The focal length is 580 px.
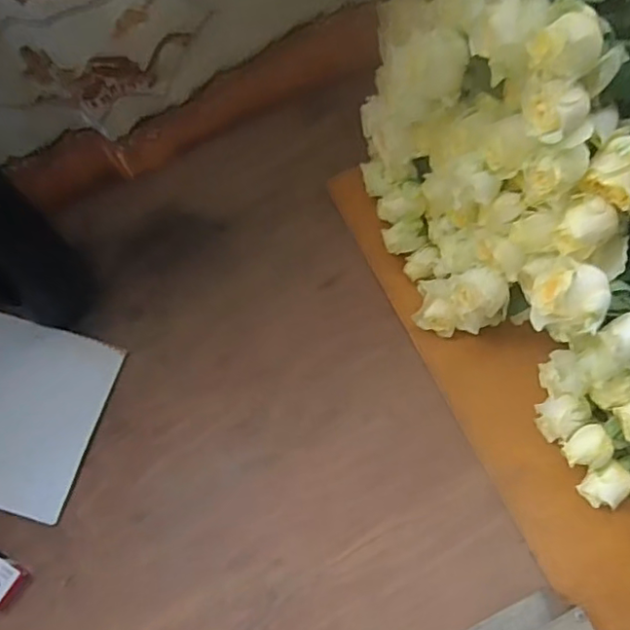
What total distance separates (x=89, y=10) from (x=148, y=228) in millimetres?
186

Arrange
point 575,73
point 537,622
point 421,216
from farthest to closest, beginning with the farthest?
1. point 421,216
2. point 537,622
3. point 575,73

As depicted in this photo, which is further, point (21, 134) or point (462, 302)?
point (21, 134)

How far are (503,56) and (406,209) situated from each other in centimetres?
17.1

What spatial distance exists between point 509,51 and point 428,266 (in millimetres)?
203

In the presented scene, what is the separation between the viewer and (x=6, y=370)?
57.9cm

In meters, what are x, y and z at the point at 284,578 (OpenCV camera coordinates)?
(-0.026, 0.235, 0.484)

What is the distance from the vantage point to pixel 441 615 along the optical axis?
45.5 cm

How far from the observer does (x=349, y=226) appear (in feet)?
2.014

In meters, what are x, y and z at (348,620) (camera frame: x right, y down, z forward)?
(0.029, 0.266, 0.463)

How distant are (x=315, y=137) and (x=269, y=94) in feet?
0.221

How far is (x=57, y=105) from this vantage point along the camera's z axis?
1.993 feet

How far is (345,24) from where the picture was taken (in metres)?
0.648

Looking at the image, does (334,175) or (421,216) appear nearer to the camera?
(421,216)

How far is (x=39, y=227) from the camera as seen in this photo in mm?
553

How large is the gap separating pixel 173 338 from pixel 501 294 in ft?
1.029

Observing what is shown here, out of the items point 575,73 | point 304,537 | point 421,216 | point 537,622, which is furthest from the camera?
point 421,216

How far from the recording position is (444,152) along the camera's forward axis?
0.510 m

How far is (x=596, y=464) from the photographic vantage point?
457mm

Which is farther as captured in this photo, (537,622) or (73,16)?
(73,16)

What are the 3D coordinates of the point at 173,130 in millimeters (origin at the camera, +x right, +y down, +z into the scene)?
(-138, -175, 659)

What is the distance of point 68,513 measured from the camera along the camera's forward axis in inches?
20.63

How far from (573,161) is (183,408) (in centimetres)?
38.4
